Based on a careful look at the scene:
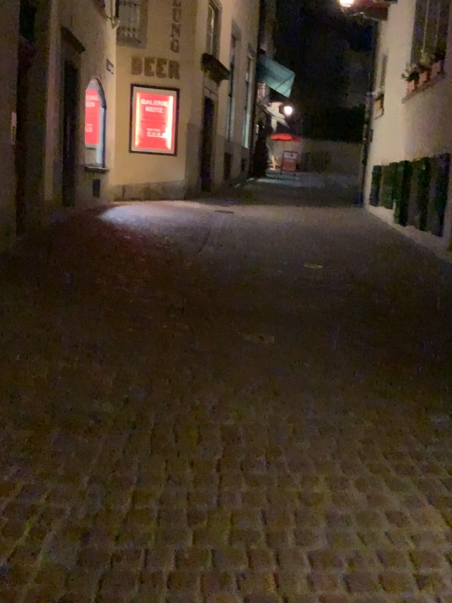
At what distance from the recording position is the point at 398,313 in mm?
4788

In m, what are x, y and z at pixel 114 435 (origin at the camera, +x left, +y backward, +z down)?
(0.49, -2.79, 0.59)

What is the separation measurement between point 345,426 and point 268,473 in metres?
0.59

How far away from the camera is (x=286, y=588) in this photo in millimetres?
1857

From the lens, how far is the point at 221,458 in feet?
8.54

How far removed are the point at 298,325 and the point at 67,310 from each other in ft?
5.40

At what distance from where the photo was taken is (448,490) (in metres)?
2.38

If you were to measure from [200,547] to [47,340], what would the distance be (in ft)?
7.14

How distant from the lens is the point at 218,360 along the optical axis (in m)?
3.75

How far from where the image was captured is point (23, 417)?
2876 mm

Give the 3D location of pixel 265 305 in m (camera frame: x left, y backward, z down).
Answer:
(-0.31, -4.93, 0.03)

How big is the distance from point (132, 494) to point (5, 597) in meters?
0.61

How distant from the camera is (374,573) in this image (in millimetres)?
1914

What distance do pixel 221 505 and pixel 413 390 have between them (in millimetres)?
1516

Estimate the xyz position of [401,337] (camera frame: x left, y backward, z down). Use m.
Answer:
(-1.19, -4.24, 0.24)

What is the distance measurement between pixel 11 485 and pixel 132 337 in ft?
5.95

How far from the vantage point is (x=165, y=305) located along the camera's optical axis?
484 cm

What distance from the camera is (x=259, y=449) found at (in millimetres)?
2680
